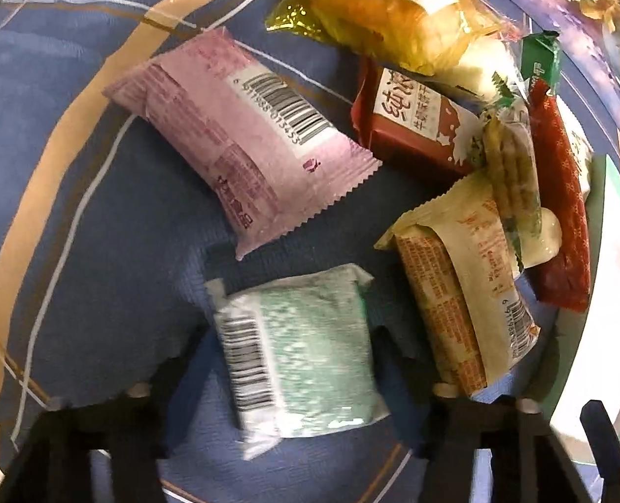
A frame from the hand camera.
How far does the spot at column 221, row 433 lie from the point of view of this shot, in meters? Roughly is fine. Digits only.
0.11
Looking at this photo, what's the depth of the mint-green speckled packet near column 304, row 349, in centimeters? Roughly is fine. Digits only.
10
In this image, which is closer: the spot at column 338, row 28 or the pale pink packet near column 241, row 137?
pale pink packet near column 241, row 137
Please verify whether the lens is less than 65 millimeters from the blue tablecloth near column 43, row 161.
No
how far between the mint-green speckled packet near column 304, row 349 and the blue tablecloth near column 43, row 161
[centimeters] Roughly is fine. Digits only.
15
